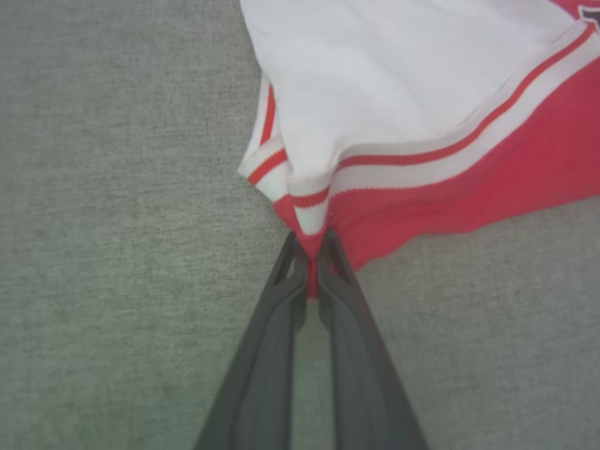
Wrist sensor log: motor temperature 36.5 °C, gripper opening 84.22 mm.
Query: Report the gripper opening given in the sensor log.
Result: The gripper opening is 84.22 mm.
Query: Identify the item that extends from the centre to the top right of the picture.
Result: Red and white striped cloth
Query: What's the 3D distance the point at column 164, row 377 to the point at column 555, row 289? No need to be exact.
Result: 15 cm
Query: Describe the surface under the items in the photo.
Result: Grey woven fabric surface
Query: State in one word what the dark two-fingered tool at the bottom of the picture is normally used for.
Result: Gripping
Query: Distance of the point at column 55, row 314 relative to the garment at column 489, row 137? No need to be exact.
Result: 17 cm
